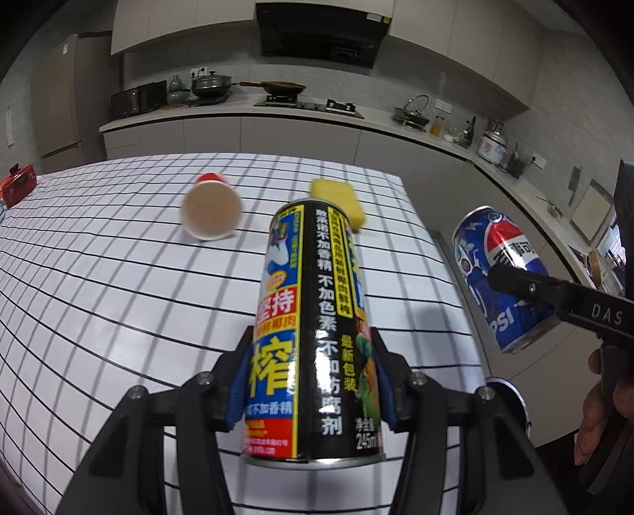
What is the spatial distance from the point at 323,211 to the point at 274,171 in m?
0.334

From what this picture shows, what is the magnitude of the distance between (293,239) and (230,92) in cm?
218.4

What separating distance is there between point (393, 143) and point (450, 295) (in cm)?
146.9

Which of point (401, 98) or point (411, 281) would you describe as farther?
point (401, 98)

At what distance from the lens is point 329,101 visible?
4.749 feet

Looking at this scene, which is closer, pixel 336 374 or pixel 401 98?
pixel 336 374

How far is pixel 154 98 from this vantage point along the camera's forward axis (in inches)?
52.06

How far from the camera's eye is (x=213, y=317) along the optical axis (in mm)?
197

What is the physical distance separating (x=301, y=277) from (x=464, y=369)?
7.88 inches

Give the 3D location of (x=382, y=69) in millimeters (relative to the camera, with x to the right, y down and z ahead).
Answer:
(587, -1628, 1388)

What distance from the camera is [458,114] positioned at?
5.101 feet

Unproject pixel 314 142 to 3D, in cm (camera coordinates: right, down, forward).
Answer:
(3.0, -83.6, 142.5)

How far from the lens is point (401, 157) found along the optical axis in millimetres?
1448

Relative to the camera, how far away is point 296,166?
440 mm

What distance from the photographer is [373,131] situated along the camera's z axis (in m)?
1.349

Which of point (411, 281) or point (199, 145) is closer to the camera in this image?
point (411, 281)

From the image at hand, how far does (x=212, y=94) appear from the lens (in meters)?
1.359

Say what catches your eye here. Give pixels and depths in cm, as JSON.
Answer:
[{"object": "tall black-and-yellow metal drink can", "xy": [312, 337], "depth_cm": 8.4}, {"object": "white gridded tabletop", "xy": [118, 285], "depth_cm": 20.0}]
